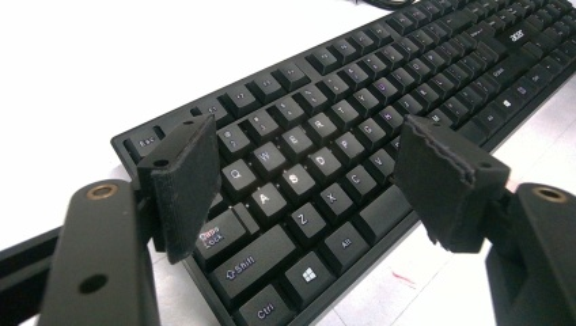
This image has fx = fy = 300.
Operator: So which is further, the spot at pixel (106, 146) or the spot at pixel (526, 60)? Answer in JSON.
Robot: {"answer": "spot at pixel (526, 60)"}
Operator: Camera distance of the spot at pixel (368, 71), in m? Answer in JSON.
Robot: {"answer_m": 0.200}
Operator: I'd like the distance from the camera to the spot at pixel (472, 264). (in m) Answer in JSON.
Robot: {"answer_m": 0.165}
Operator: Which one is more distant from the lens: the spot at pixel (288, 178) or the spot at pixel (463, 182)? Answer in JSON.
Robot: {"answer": "spot at pixel (288, 178)"}
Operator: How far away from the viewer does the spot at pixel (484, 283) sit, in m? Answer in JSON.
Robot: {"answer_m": 0.160}
